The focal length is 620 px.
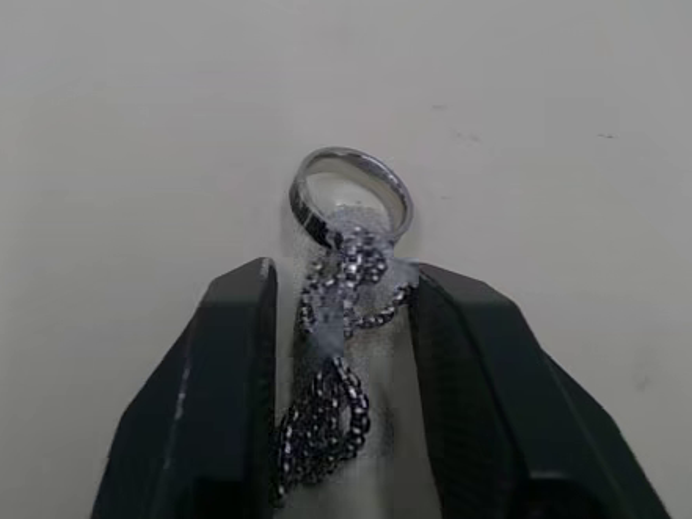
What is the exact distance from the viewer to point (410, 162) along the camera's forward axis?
0.118 metres

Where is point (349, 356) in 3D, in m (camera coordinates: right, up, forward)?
(0.000, -0.015, 0.098)

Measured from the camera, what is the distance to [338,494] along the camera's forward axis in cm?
8.7

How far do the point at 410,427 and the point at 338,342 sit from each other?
17 mm

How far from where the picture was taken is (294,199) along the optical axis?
10.9 cm

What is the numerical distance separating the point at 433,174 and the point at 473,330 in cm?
4.8

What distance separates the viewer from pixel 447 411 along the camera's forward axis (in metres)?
0.081

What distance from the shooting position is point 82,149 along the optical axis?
0.364 ft

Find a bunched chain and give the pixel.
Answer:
[331,373]

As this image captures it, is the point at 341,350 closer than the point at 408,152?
Yes

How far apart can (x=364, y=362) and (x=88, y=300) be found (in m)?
0.045

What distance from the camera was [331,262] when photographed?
10.0cm

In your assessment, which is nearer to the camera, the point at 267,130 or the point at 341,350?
the point at 341,350

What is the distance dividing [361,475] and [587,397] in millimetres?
35

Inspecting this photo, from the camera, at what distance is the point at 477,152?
0.122 meters

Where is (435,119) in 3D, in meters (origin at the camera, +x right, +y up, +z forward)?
(0.018, 0.029, 0.126)

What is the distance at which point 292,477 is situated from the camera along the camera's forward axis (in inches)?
3.44
